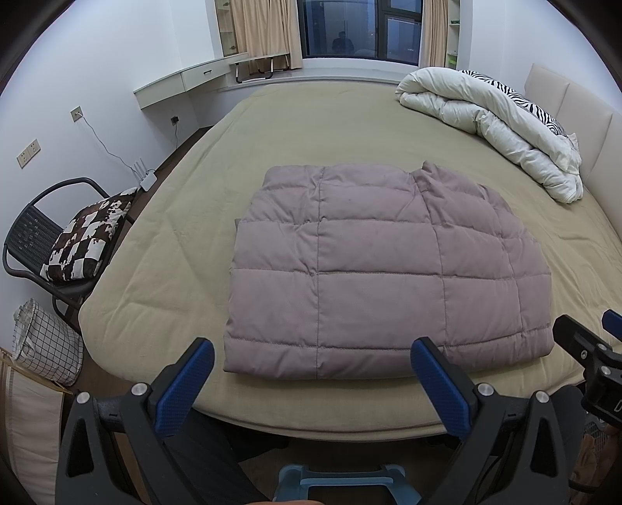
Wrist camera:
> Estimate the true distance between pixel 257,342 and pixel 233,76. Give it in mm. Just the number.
2731
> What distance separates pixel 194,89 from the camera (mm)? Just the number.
1840
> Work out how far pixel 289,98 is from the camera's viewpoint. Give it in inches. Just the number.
40.4
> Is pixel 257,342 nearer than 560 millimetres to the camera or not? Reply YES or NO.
YES
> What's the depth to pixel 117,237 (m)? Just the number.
0.698
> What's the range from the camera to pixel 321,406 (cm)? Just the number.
24.6
